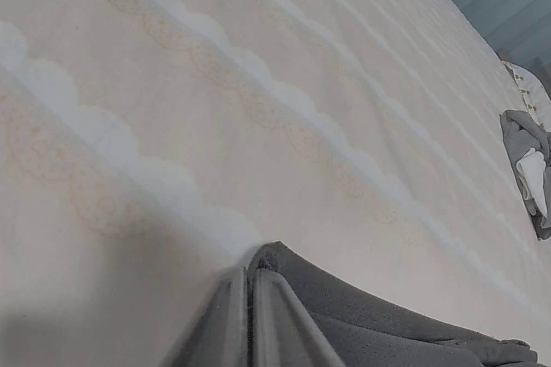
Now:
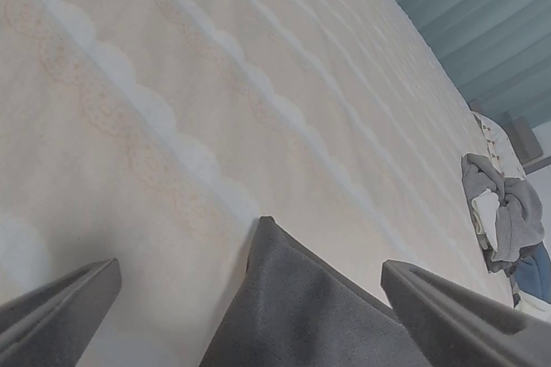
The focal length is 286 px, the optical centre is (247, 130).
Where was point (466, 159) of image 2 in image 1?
[505, 117]
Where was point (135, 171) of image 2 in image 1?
[84, 221]
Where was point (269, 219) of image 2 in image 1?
[277, 245]
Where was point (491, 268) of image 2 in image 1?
[541, 235]
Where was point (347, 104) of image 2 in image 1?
[367, 76]
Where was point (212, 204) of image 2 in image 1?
[193, 246]
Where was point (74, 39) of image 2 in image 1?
[1, 63]
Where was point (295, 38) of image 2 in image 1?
[294, 7]
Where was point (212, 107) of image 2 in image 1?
[186, 114]
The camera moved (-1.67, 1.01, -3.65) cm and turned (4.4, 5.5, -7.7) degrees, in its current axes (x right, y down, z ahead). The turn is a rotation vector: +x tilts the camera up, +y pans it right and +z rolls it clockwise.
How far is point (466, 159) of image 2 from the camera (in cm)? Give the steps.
Match in image 1: (505, 117)
Lens distortion: too large to triangulate
Depth ~ 49.1 cm
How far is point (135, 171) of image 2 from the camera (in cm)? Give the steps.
Match in image 1: (84, 221)
Lens distortion: too large to triangulate
Depth ~ 10.7 cm
